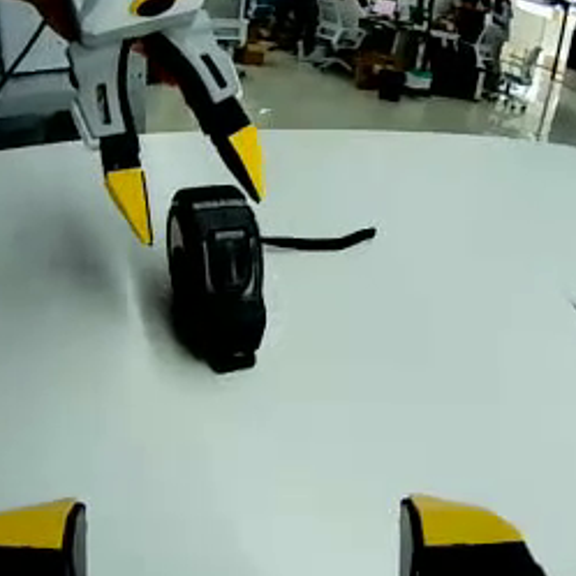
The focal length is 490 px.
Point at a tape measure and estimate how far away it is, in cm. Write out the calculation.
Location: (216, 246)
Opposite edges: (212, 186), (220, 371)
Size in pixels = √((220 − 212)² + (371 − 186)²) = 185 px
Physical size ≈ 10.8 cm
Depth = focal length × physical size / size in pixels = 490 × 10.8 / 185 = 28.6 cm
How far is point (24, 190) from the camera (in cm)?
46.9
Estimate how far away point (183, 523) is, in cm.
19.8
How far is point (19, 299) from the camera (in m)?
0.321
